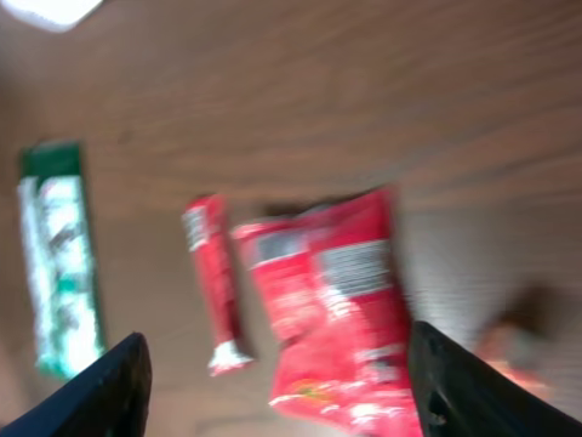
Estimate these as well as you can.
(1) What lateral correction lines the TCP up with the red bar wrapper near <204, 216> (m)? Roughly is fine.
Solution: left by 0.06
(2) Is the pale green packet near <52, 211> to the gripper's left or to its right?
Solution: left
(3) Tool tip moves 0.84 m along its heading. Still short of the pale green packet near <52, 211> afterwards? Write 1 for yes and 0 for no.
Solution: 0
(4) Looking at this photo, what's the depth of the red bar wrapper near <204, 216> (m)? Roughly is fine.
Solution: 0.34
